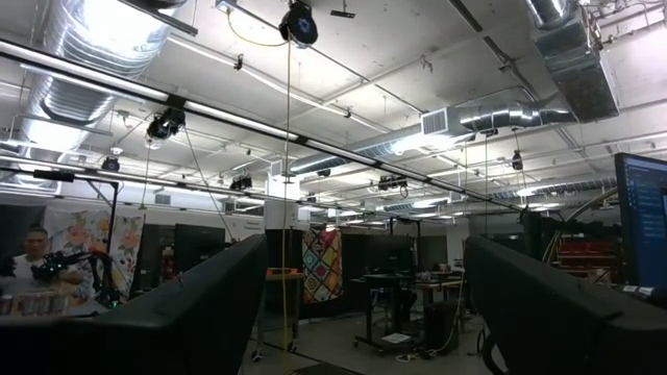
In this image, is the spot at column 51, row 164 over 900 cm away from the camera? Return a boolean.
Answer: False
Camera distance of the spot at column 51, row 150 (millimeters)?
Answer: That's 3934 mm.
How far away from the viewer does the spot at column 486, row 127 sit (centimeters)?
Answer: Maybe 319.0 cm.
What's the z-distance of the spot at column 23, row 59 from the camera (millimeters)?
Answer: I'd say 1964 mm.
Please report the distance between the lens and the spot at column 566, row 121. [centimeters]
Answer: It's 308.0 cm away.
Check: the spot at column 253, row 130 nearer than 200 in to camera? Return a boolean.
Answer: True
